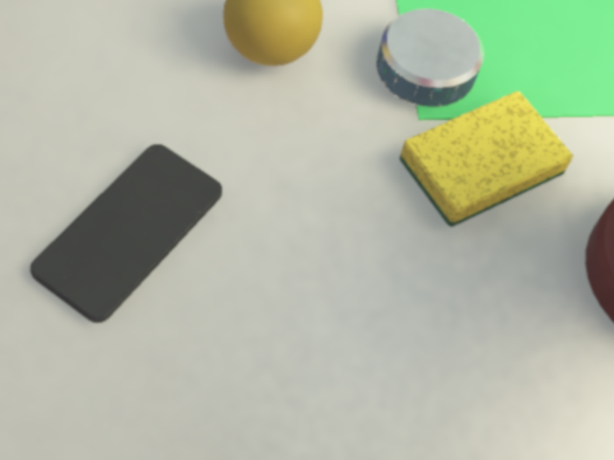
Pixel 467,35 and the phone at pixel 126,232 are 32.7 centimeters apart.
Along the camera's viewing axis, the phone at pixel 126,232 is 77.0 centimeters out.
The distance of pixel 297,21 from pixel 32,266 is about 28.1 centimeters.
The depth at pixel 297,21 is 82.1 centimeters.
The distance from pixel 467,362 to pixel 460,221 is 11.4 centimeters.
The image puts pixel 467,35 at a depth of 86.5 centimeters.
